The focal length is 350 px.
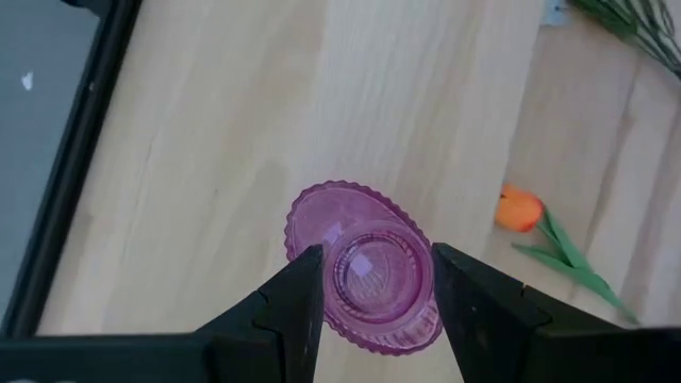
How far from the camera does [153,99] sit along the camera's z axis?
0.34 meters

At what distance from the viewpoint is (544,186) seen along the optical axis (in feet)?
1.10

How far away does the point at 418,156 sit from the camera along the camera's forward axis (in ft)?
0.64

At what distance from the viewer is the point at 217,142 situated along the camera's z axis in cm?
19.5

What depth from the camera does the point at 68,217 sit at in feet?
1.11

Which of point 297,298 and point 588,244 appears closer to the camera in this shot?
point 297,298

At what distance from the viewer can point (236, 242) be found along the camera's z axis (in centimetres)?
19.5

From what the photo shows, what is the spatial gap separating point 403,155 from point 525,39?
9.6 cm

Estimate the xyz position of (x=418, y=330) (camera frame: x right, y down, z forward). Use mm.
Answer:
(23, 42, 107)

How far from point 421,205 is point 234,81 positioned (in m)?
0.13

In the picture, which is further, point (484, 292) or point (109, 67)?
point (109, 67)

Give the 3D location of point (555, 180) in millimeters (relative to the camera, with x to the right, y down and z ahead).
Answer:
(208, -14, 334)

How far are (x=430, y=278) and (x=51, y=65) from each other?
0.42 metres

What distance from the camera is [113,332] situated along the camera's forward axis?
0.648ft

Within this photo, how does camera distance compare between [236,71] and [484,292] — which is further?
[236,71]

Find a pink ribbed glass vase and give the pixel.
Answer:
[367,271]

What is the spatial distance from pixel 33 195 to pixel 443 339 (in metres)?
0.40

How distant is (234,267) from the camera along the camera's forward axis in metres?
0.20
